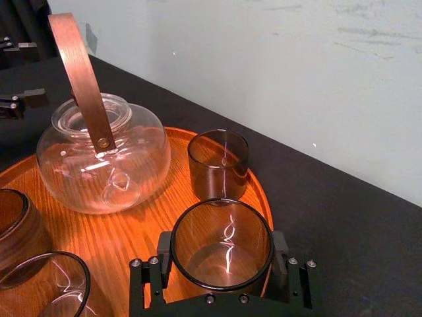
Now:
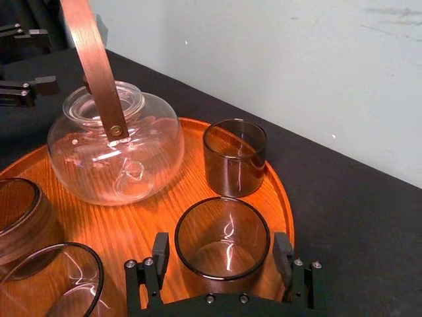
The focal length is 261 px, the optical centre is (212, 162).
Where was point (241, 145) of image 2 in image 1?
[225, 154]
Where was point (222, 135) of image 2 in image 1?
[208, 144]
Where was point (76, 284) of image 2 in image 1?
[64, 291]
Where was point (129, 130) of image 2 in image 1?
[117, 141]
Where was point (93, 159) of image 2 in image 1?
[82, 170]
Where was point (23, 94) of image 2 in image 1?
[12, 106]
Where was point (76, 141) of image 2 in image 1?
[64, 152]
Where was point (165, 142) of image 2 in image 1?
[153, 152]
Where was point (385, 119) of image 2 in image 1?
[360, 130]
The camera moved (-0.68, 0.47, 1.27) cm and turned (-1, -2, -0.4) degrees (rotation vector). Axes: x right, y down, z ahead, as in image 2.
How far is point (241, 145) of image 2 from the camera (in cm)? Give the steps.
In image 1: (225, 154)
Lens distortion: small
With the camera's turn undone = (225, 154) rotated by (1, 2, 0.4) degrees = (234, 150)
Parallax in x = 234 - 241 = -7 px, too small to triangulate
Depth by eye ~ 29.8 cm
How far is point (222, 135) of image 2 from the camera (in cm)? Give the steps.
In image 1: (208, 144)
Lens distortion: small
With the camera's turn undone = (208, 144) rotated by (1, 2, 0.4) degrees = (217, 139)
Parallax in x = 217 - 222 = -5 px, too small to triangulate
Depth by eye ~ 29.4 cm
